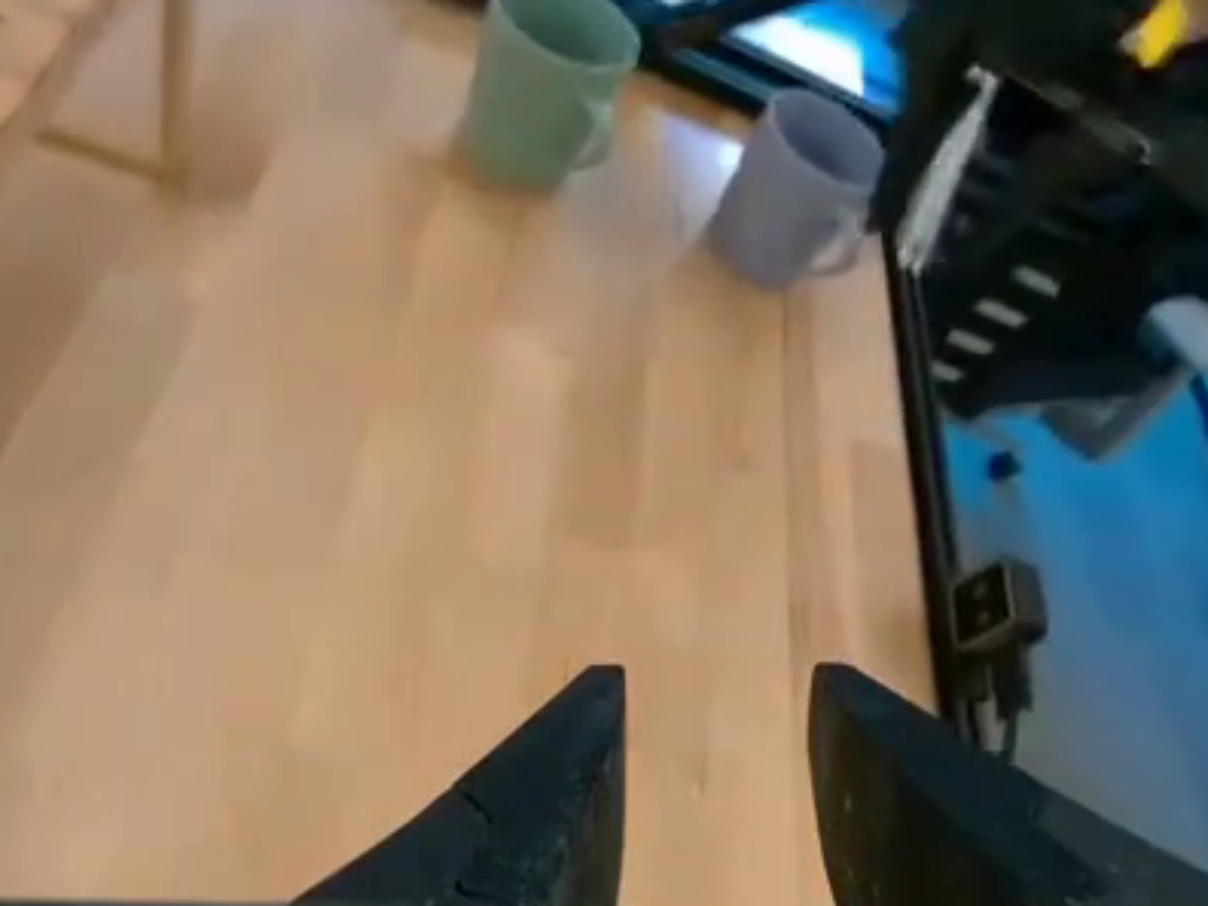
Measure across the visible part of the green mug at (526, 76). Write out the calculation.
Physical size ≈ 8.5 cm
Edges: (476, 65), (616, 98)
Size in the image = sqrt((616 - 476)^2 + (98 - 65)^2) = 144 px
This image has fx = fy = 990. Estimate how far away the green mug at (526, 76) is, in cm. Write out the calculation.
Distance = focal length * physical size / size in the image = 990 * 8.5 / 144 = 58.4 cm
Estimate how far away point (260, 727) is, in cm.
39.9
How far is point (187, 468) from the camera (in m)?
0.45
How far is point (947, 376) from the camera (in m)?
0.99
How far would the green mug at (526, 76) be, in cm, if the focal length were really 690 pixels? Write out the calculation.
Distance = focal length * physical size / size in the image = 690 * 8.5 / 144 = 40.7 cm
